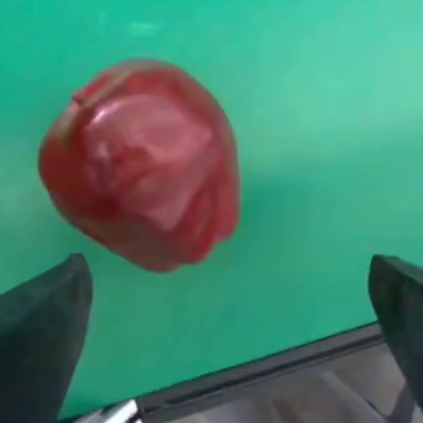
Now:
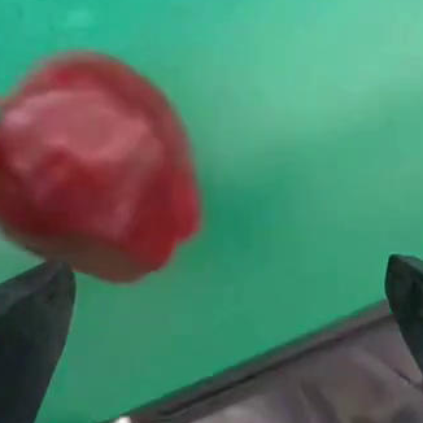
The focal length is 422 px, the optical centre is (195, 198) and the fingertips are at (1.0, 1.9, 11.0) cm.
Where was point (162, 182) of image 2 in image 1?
[213, 185]
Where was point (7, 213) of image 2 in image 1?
[76, 199]
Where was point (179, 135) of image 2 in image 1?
[231, 143]
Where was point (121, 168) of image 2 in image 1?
[186, 170]
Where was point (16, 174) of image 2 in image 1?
[94, 165]
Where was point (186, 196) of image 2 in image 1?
[230, 200]
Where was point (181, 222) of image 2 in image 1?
[222, 223]
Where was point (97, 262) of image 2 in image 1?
[145, 251]
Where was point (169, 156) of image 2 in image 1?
[222, 161]
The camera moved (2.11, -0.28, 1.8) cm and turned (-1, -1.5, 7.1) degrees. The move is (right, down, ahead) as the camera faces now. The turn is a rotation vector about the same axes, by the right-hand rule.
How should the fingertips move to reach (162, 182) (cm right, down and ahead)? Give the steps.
In image 1: (213, 185)
Lens distortion: small
With the camera's turn undone = (213, 185) rotated by (1, 1.5, -7.1) degrees = (222, 175)
Shift in x = 222 - 162 = 60 px
Pixels from centre = 222 - 195 = 27 px
Depth = (focal length * move right - pixels from centre * move ahead) / shift = (422 * 2.11 - 27 * 1.8) / 60 = (890.42 - 48.6) / 60 = 841.82 / 60 = 14.0 cm
Right of the camera = (x - centre x) * depth / focal length = (162 - 195) * 14.0 / 422 = -1.1 cm
Down from the camera = (y - centre y) * depth / focal length = (182 - 198) * 14.0 / 422 = -0.5 cm
Offset = (right, down, depth) - fingertips = (-1.1, -0.5, 14.0) - (1.0, 1.9, 11.0) = (-2.1, -2.4, 3.0) cm
Between the fingers? no
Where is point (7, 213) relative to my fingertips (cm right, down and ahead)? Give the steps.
In image 1: (76, 199)
Lens distortion: small
With the camera's turn undone = (76, 199) rotated by (1, 1.5, -7.1) degrees = (88, 206)
Shift in x = 88 - 7 = 81 px
Pixels from centre = 88 - 195 = -107 px
Depth = (focal length * move right - pixels from centre * move ahead) / shift = (422 * 2.11 - (-107) * 1.8) / 81 = (890.42 - (-192.6)) / 81 = 1083.02 / 81 = 13.4 cm
Right of the camera = (x - centre x) * depth / focal length = (7 - 195) * 13.4 / 422 = -6.0 cm
Down from the camera = (y - centre y) * depth / focal length = (213 - 198) * 13.4 / 422 = 0.5 cm
Offset = (right, down, depth) - fingertips = (-6.0, 0.5, 13.4) - (1.0, 1.9, 11.0) = (-7.0, -1.4, 2.4) cm
Between the fingers? no
